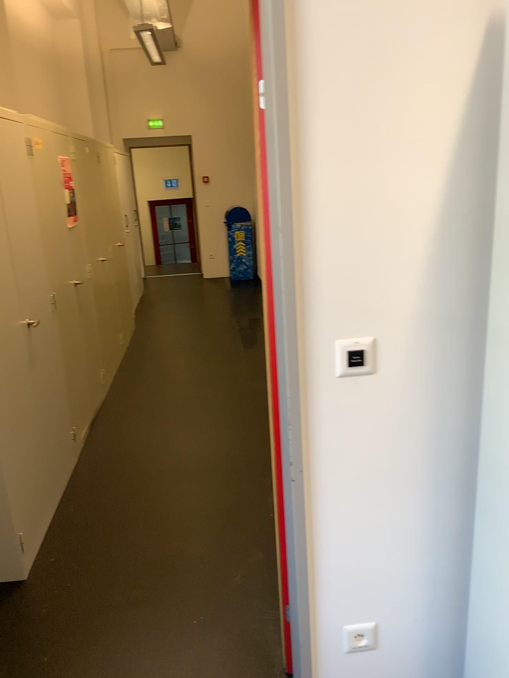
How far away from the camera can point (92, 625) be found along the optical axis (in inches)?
81.3

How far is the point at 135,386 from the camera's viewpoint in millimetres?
4402

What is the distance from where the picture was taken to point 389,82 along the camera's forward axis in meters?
1.15

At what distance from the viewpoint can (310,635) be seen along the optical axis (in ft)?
4.90

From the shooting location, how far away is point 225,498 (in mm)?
2830

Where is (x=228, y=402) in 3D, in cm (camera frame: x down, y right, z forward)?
(51, -18, 402)

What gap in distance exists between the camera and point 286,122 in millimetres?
1142

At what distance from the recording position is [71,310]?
11.2 ft

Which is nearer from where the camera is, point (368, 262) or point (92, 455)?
point (368, 262)

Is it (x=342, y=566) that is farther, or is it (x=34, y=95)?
(x=34, y=95)

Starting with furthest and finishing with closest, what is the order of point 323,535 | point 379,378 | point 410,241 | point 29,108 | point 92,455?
point 29,108 > point 92,455 > point 323,535 > point 379,378 > point 410,241

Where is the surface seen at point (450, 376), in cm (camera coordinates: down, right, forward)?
(11, 47, 135)

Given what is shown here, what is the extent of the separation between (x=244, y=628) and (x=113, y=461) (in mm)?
1489

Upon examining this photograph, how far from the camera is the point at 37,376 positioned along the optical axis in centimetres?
265

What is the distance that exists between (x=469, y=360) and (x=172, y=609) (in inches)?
58.6

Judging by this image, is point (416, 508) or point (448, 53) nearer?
point (448, 53)

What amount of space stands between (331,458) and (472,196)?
0.68 m

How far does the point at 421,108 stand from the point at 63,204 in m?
2.70

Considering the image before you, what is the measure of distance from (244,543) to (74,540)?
0.77 m

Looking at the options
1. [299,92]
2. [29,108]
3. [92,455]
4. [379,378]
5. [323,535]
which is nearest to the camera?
[299,92]

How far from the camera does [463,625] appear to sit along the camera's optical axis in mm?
1530

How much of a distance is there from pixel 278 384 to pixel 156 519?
4.89ft

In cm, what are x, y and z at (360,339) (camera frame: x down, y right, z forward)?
(2, 25, 129)
